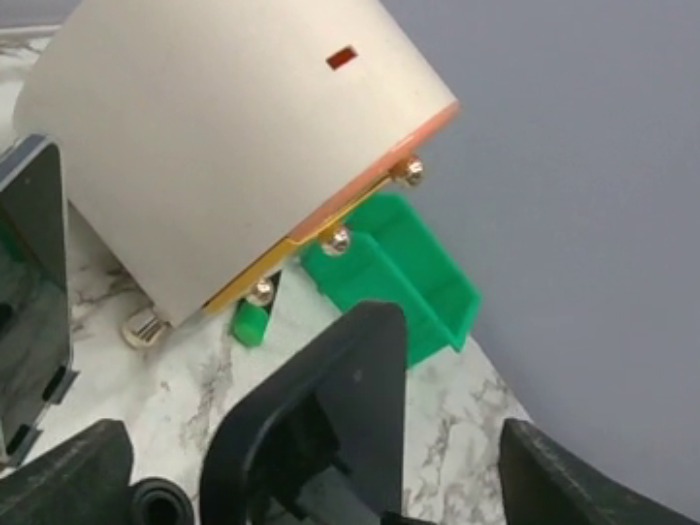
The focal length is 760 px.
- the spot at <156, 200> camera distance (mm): 440
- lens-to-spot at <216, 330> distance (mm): 602
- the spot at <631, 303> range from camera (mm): 881
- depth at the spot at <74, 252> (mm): 539
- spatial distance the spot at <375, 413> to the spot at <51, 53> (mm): 358
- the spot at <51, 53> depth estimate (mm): 432
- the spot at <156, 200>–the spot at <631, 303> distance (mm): 627
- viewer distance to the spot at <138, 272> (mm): 482
